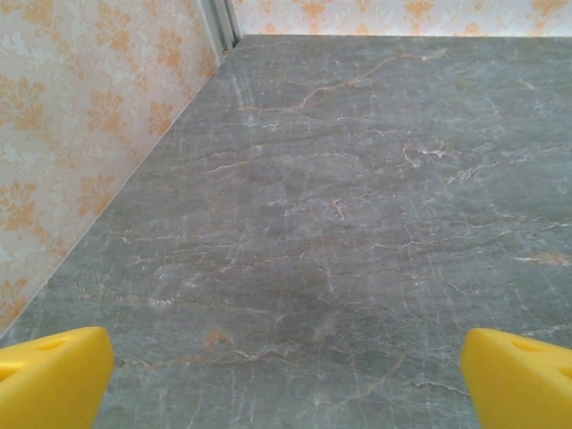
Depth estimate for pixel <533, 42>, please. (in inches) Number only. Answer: 15.8
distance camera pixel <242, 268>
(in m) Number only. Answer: 0.280
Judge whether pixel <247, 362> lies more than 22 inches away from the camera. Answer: No
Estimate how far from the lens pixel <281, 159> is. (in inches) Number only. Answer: 13.8
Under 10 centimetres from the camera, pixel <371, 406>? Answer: No
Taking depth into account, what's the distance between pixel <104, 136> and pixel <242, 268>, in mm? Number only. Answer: 252
